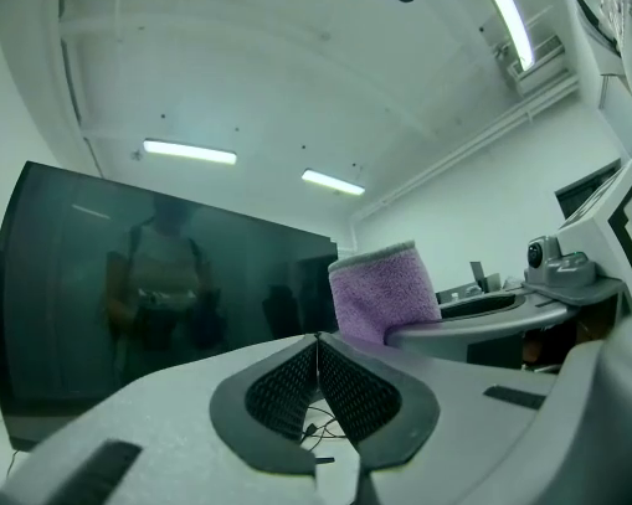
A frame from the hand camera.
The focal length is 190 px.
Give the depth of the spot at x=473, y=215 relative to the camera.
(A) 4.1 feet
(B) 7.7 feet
B
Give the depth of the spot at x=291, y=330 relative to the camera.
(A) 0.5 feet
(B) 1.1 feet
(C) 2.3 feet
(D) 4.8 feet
B
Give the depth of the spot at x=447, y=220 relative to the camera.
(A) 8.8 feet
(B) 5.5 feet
A
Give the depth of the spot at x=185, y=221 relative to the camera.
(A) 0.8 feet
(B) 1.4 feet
A
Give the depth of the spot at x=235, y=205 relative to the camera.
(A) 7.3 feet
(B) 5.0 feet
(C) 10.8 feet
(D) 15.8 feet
C
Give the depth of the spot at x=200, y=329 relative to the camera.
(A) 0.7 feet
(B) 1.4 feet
A
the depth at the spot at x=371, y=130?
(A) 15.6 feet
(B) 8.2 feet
B
